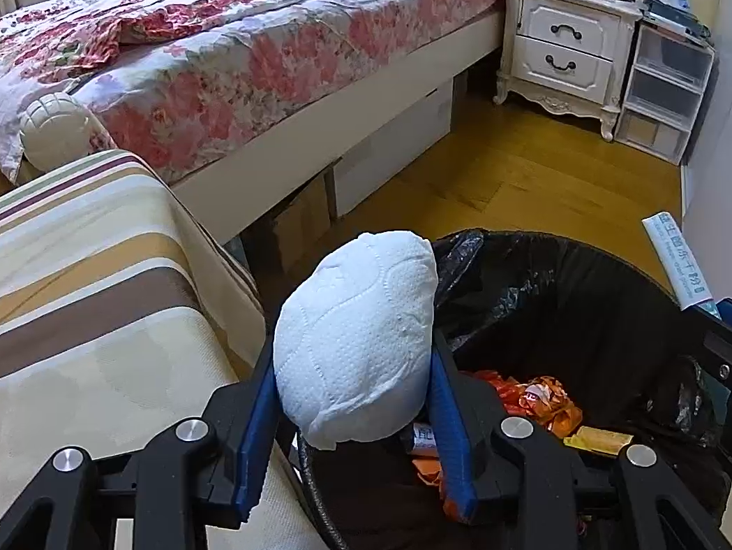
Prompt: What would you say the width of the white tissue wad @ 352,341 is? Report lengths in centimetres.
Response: 4 centimetres.

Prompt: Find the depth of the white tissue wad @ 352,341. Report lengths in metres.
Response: 0.10 metres.

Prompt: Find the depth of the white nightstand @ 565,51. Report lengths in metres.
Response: 1.39 metres.

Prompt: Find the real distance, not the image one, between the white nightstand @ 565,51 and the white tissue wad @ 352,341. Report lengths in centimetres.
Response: 171 centimetres.

